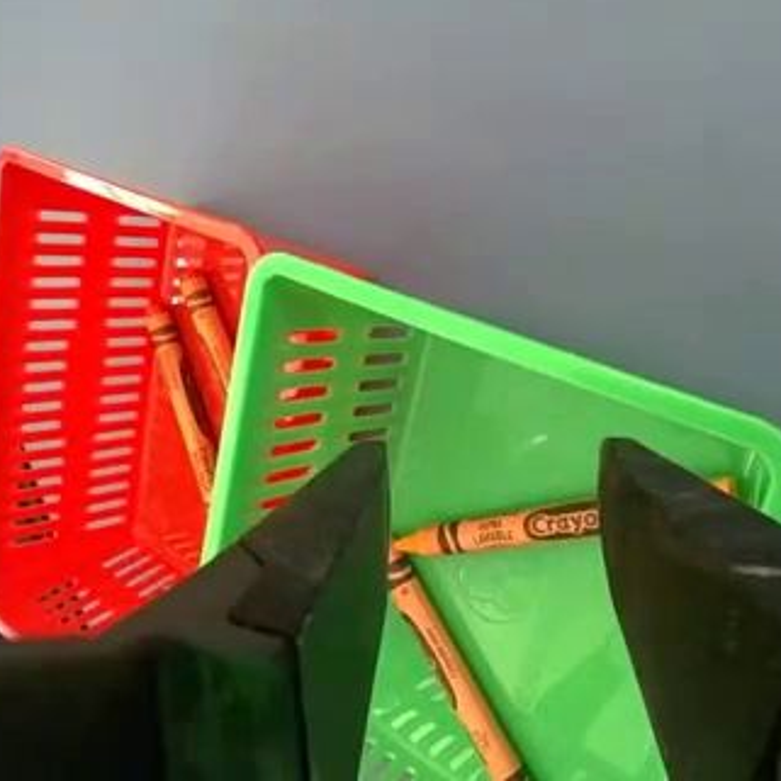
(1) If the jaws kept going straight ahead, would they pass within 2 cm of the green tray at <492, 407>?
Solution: nope
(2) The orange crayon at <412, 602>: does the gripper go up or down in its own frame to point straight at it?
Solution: It's down.
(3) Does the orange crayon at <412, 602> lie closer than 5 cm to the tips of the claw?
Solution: nope
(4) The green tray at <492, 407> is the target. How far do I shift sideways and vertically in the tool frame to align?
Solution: You'd move 0.2 in to the right and 1.2 in down.
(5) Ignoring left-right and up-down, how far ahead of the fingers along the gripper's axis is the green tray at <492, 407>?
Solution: 3.5 in along the approach axis.
